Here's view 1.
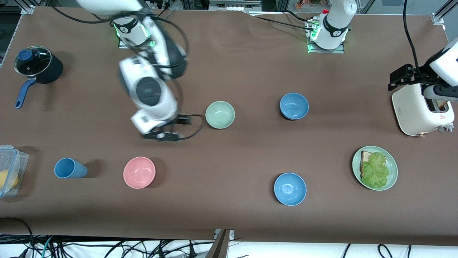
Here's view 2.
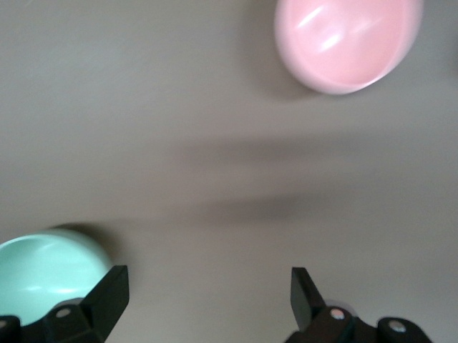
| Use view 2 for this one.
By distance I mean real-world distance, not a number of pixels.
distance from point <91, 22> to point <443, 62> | 42.1 centimeters |
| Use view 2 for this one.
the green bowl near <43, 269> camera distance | 34.0 centimeters |
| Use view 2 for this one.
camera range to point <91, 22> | 29.5 centimeters |
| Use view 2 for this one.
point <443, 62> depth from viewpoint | 34.6 centimeters |
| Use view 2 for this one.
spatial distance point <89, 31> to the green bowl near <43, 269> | 28.8 centimeters |
